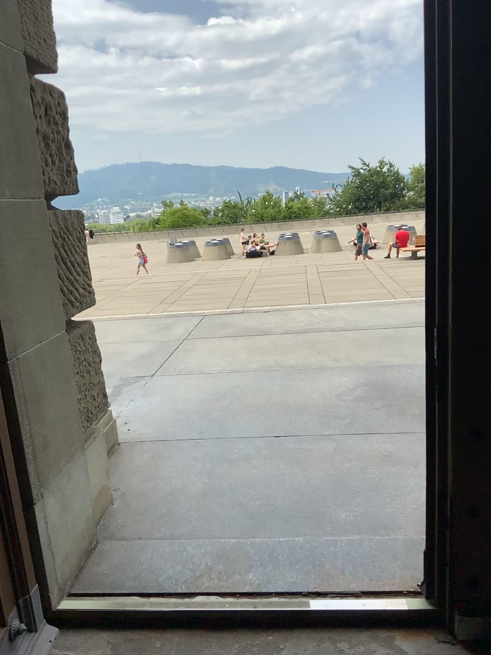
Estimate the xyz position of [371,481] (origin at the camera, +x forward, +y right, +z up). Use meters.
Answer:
(2.71, 0.62, -0.77)

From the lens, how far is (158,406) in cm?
397

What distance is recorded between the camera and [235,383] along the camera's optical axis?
4.44m

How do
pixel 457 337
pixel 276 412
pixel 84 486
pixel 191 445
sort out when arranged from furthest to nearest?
pixel 276 412, pixel 191 445, pixel 84 486, pixel 457 337

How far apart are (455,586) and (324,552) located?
1.87 ft

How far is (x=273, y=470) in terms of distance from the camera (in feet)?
9.53

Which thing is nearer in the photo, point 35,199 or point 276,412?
point 35,199

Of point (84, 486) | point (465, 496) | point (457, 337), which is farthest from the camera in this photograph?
point (84, 486)

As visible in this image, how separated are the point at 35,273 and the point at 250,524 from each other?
4.60 ft

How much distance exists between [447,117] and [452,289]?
1.49ft

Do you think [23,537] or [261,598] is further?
[261,598]

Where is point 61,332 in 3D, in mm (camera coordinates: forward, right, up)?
(2160, -734, -28)

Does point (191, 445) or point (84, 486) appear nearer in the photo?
point (84, 486)

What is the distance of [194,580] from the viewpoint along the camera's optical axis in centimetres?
206

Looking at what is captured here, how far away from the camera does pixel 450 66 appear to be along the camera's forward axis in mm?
1395

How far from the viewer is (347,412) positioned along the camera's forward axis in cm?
364

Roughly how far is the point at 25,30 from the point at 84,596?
211cm

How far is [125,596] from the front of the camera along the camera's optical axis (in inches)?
79.0

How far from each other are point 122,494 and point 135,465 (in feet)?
1.03

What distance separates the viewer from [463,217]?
4.82 ft

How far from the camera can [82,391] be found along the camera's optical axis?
2.39 metres

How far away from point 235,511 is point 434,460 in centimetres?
115

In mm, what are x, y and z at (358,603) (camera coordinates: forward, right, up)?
(1896, 388, -968)
